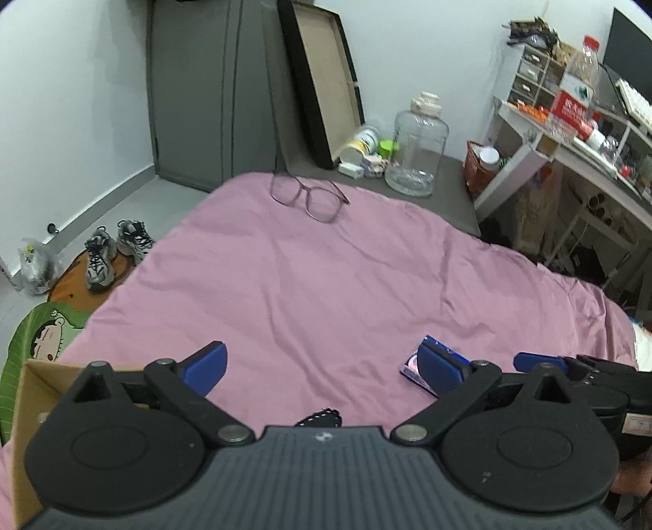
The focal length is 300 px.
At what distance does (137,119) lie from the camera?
109.0 centimetres

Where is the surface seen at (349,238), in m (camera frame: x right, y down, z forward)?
(0.039, -0.049, 0.443)

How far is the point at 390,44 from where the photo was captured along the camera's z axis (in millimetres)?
711

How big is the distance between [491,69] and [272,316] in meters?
0.904

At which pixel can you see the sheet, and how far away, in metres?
[326,277], 0.380 metres

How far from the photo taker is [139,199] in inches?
48.63

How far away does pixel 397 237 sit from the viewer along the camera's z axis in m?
0.458

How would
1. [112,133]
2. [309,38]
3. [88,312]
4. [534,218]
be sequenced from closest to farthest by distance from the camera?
[309,38] < [534,218] < [88,312] < [112,133]

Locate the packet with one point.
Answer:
(411, 364)

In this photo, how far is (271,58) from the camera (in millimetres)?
492

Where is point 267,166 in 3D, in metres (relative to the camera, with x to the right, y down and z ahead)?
(-0.219, -0.421, 1.156)

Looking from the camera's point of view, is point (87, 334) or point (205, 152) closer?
point (87, 334)

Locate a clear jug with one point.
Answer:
(417,153)

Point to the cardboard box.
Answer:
(31,391)

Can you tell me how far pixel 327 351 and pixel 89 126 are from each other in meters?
1.290

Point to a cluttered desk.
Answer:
[578,134]

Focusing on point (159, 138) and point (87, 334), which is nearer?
point (87, 334)

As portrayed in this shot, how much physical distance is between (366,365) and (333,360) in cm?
3.6

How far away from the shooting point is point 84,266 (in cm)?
88.7

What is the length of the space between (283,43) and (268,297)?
53.4 cm

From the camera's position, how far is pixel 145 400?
79mm

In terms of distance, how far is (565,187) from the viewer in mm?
678

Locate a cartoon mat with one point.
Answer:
(36, 342)
